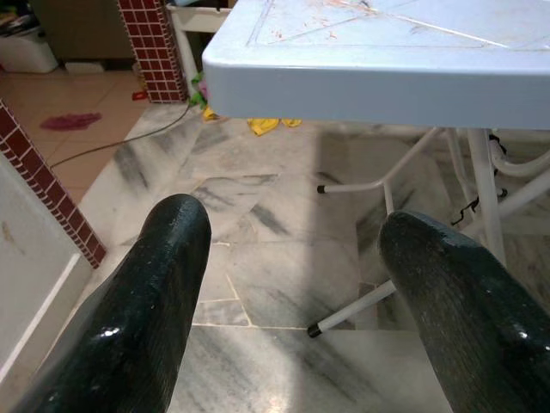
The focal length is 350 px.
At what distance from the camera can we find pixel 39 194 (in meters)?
0.783

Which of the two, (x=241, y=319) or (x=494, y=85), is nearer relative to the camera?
(x=494, y=85)

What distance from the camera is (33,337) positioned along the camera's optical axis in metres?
0.786

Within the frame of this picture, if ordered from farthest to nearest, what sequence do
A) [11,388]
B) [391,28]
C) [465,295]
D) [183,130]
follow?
[183,130], [11,388], [391,28], [465,295]

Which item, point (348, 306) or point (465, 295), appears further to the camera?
point (348, 306)

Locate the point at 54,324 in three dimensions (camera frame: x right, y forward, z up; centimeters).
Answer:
(-55.2, 84.3, -29.0)

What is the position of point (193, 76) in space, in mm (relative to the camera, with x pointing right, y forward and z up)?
(-377, 1520, 574)

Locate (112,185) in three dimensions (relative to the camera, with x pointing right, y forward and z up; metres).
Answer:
(-0.588, 1.212, 0.074)

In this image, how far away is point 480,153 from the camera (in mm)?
483

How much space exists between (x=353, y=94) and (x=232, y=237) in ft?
2.745

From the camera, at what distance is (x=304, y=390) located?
0.762 m

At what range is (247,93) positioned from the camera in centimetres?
24.8

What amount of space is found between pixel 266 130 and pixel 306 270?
25.83 inches

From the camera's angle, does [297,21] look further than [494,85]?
Yes

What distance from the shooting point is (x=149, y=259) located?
0.070 metres

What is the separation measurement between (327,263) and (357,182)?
1.120ft

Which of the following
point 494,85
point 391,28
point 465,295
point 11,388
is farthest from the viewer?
point 11,388

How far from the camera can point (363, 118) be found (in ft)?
0.817

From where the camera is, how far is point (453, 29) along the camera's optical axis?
10.49 inches

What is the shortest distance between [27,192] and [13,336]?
12.42 inches

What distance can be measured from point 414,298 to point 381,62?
18.9cm

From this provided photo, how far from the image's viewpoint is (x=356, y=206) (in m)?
1.094

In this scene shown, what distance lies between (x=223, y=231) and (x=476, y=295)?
101.3 centimetres
